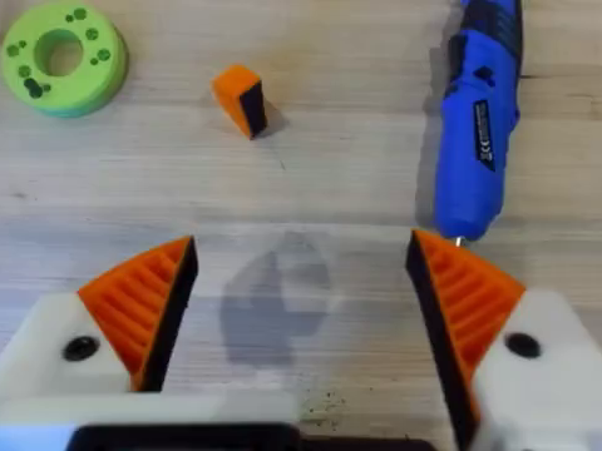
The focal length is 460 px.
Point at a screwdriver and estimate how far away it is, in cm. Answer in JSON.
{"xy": [485, 45], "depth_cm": 33.1}
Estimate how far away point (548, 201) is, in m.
0.357
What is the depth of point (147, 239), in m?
0.351
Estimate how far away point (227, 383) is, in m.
0.340
